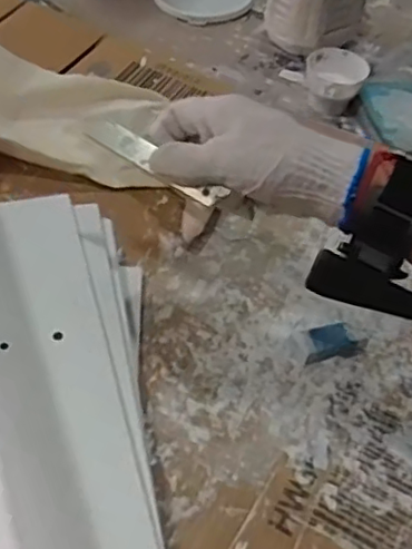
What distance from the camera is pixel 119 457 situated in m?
0.389

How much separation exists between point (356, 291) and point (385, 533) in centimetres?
15.1

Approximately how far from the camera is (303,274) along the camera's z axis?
57.1 centimetres

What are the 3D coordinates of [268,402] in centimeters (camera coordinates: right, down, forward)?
(4.4, 9.0, 49.6)

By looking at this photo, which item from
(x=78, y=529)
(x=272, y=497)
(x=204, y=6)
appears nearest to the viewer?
(x=78, y=529)

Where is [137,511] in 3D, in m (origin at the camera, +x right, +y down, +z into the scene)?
(-0.036, 0.124, 0.369)

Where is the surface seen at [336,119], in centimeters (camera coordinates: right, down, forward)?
(14.0, -16.6, 73.8)

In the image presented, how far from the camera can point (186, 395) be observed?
49.1 cm

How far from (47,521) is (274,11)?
0.632 metres

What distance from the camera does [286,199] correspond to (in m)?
0.425

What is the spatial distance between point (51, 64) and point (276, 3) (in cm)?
27.4

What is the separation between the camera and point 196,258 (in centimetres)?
57.5

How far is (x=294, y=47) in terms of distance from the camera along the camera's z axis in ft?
2.601

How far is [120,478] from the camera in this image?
0.381 meters

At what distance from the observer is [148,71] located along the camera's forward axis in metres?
0.724

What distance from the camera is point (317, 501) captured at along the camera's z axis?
45.1 centimetres

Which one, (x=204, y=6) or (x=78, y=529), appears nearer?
(x=78, y=529)

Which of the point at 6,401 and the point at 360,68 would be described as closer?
the point at 6,401

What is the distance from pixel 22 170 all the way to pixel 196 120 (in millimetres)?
245

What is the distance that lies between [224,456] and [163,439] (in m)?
0.042

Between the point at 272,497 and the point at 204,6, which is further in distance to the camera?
the point at 204,6

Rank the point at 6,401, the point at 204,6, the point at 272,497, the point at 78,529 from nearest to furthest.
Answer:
the point at 78,529
the point at 6,401
the point at 272,497
the point at 204,6

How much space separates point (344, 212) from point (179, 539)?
22.1 cm
